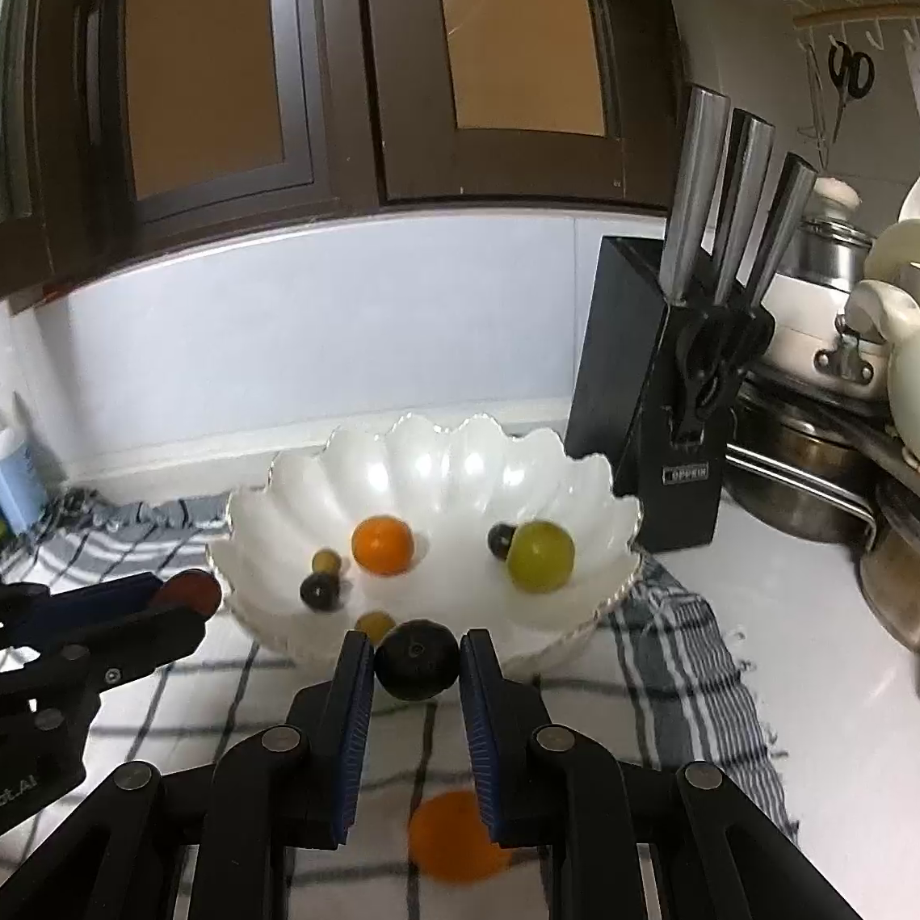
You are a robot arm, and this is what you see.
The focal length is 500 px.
Q1. Interpolating halfway from the dark round fruit at (415,662) toward the black knife block at (626,385), is the new point to the right or left of where you started?
A1. Right.

Q2. If you read the photo like a line of Hebrew text, does the black knife block at (626,385) come after or before the middle?
A2. Before.

Q3. At a constant speed, which of the dark round fruit at (415,662) or the black knife block at (626,385) would the camera reach sooner if heading straight for it?
A3. The dark round fruit.

